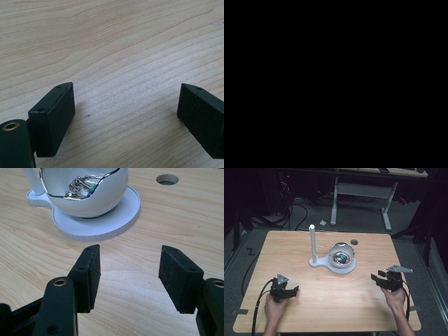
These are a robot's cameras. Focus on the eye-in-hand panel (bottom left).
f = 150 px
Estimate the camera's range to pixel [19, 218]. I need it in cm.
Roughly 32.0 cm from the viewpoint.
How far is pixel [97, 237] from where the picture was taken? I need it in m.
I'd estimate 0.247 m.
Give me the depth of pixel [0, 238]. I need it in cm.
Somewhere near 29.0 cm.
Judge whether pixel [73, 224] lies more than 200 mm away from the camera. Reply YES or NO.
YES
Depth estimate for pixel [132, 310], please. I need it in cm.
About 18.1 cm.
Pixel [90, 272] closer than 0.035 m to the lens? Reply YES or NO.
NO
